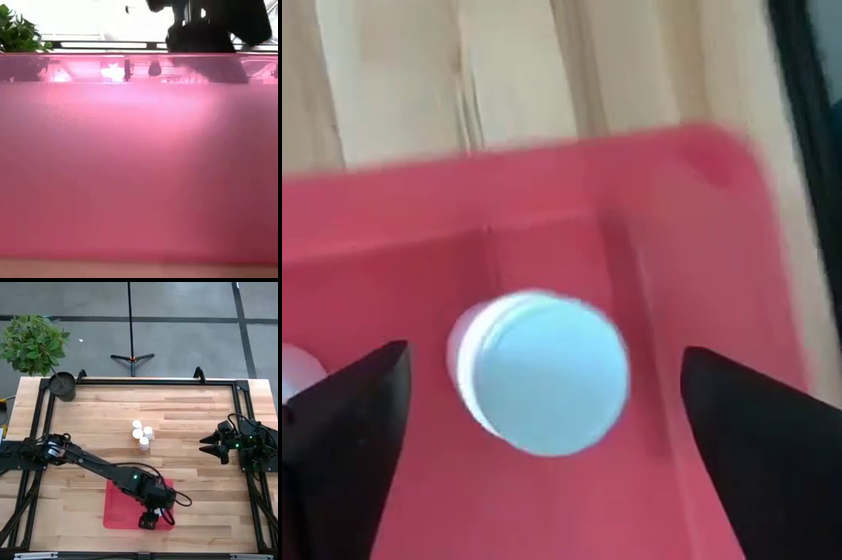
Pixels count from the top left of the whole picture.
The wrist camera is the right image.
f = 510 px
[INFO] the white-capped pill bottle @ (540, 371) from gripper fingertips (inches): 0.2
